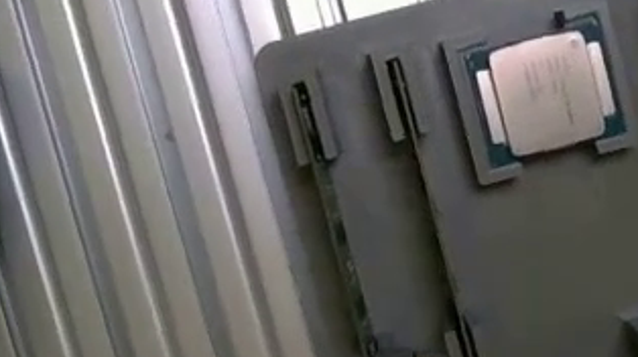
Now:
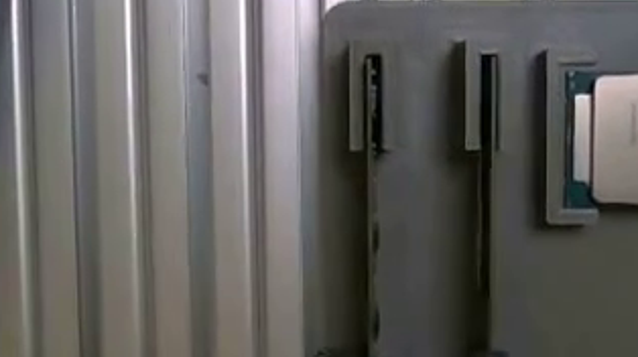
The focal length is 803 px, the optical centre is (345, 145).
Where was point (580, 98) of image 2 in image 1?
[480, 74]
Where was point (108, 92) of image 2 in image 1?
[93, 169]
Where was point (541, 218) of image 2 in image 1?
[476, 181]
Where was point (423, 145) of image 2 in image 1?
[363, 145]
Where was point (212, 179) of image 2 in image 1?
[197, 219]
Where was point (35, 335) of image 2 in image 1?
out of view
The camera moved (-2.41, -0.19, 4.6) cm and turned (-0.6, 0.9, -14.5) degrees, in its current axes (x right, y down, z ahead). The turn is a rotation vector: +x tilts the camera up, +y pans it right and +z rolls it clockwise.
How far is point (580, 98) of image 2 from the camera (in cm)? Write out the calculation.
Same point in image 1: (480, 74)
Lens distortion: small
Without the rotation = (480, 74) rotated by (0.6, -0.9, 14.5) degrees = (482, 100)
Disparity in x = 482 - 580 = -98 px
Pixels from centre = 482 - 345 = 137 px
Depth = (focal length * move right - pixels from centre * move ahead) / disparity = (803 * (-2.41) - 137 * 4.6) / (-98) = (-1935.23 - 630.2) / (-98) = -2565.43 / (-98) = 26.2 cm
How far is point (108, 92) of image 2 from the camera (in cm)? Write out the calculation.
Same point in image 1: (93, 169)
Lens distortion: small
Without the rotation = (93, 169) rotated by (0.6, -0.9, 14.5) degrees = (82, 95)
Disparity in x = 82 - 108 = -26 px
Pixels from centre = 82 - 345 = -263 px
Depth = (focal length * move right - pixels from centre * move ahead) / disparity = (803 * (-2.41) - (-263) * 4.6) / (-26) = (-1935.23 - (-1209.8)) / (-26) = -725.43 / (-26) = 27.9 cm
